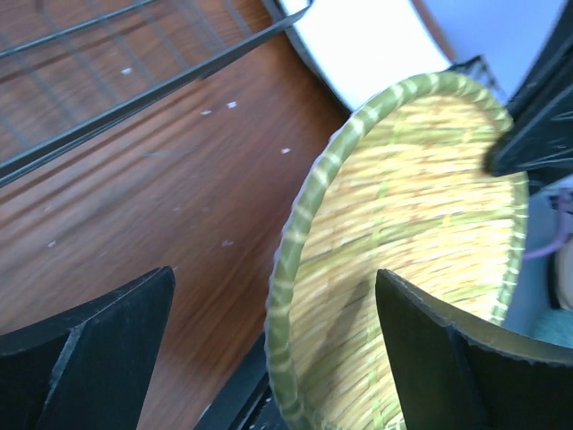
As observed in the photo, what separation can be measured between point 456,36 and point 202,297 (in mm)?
608

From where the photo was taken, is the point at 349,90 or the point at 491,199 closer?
the point at 491,199

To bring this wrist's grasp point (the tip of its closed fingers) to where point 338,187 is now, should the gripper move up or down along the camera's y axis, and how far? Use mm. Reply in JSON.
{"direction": "up", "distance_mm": 35}

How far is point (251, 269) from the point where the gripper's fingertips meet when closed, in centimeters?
14.8

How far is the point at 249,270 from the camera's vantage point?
292 millimetres

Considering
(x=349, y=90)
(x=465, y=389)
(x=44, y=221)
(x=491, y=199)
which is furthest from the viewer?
(x=349, y=90)

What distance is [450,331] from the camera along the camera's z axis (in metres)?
0.082

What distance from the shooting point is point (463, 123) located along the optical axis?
15.9cm

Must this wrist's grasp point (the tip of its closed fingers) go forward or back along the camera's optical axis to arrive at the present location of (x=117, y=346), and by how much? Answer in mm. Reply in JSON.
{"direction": "back", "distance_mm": 50}

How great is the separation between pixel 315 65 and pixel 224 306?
0.774 feet

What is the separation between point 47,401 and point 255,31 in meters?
0.347

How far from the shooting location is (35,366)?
0.218ft

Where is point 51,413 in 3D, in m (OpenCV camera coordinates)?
(-0.050, 0.040, 0.071)

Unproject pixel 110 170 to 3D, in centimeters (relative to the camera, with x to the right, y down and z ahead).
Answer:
(-12.8, -3.3, 24.4)

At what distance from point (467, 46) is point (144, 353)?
685 millimetres

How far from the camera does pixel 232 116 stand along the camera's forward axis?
12.13 inches

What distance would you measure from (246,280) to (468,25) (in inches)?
22.56

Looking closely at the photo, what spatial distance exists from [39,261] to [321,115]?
0.280 meters

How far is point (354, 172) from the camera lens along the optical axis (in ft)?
0.430

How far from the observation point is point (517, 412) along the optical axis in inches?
2.31

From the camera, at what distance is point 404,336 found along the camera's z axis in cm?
11.0

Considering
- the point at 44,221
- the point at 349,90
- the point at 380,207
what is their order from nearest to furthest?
1. the point at 380,207
2. the point at 44,221
3. the point at 349,90

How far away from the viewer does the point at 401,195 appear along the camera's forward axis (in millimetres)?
154

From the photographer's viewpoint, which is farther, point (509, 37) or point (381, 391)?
point (509, 37)

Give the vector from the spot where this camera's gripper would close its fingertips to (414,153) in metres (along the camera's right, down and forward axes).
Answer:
(0.060, -0.052, 0.001)

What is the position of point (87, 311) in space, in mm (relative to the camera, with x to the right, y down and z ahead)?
(-55, 25, 93)

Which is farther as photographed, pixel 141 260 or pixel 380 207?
pixel 141 260
